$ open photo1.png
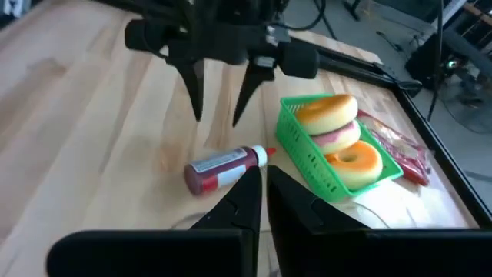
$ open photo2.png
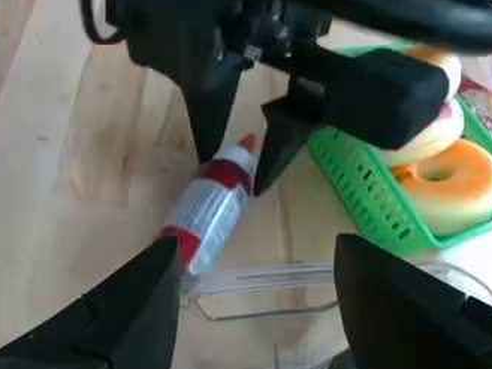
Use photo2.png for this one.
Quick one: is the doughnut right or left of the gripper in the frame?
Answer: Right
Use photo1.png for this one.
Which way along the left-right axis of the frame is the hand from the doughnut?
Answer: Left
